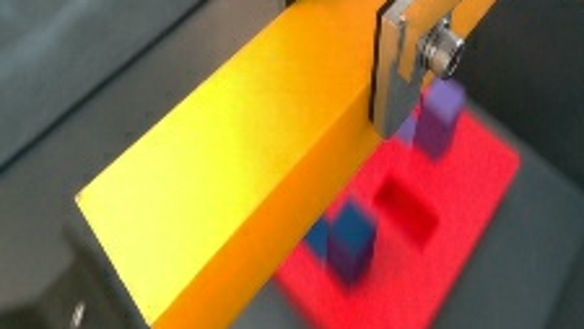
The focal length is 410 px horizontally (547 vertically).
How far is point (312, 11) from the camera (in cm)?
15.3
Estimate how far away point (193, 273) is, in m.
0.108
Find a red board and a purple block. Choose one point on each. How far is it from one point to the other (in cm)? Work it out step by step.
Red board: at (432, 216), depth ≈ 39.6 cm
Purple block: at (445, 102), depth ≈ 37.3 cm
Gap in the image plane ≈ 8.2 cm
Depth gap = 39.6 - 37.3 = 2.3 cm
Straight-line distance = √(gap in the image plane² + depth gap²) = √(8.2² + 2.3²) = 8.5 cm
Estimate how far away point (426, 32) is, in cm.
11.4
